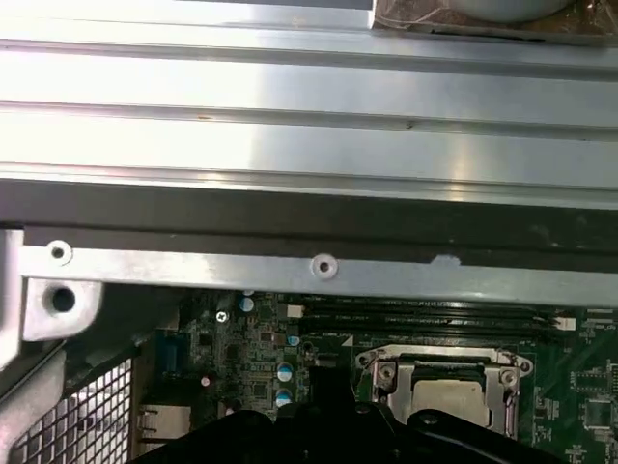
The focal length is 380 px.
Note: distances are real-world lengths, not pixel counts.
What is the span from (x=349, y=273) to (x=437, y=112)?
0.211 m

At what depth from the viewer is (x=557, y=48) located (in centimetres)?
24.9

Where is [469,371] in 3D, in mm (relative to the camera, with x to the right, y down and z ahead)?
(92, 77, 215)

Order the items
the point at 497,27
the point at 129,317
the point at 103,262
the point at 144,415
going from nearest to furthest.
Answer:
the point at 103,262, the point at 129,317, the point at 144,415, the point at 497,27

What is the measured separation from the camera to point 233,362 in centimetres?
21.8

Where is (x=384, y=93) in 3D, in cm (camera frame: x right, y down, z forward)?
(5.1, -9.3, 24.8)

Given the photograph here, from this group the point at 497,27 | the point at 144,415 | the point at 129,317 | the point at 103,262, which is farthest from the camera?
the point at 497,27

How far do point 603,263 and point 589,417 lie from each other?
0.208 m

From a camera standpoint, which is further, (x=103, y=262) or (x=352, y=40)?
(x=352, y=40)

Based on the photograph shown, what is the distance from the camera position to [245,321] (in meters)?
0.219

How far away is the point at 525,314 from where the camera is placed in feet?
0.715

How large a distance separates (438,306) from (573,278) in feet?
0.500

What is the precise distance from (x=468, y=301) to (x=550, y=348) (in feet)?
0.631

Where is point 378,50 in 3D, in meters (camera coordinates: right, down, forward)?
(0.047, -0.121, 0.248)

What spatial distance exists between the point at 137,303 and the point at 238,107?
159mm

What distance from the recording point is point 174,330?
0.195 metres

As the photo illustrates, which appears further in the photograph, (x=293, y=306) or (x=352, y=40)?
(x=352, y=40)

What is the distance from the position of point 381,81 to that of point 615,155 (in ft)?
0.524

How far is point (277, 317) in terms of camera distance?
21.6 centimetres

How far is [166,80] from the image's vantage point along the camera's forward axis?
9.65 inches

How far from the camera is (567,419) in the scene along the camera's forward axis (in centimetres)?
22.0

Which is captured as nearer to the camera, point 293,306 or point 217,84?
point 293,306

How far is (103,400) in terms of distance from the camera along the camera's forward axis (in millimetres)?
162
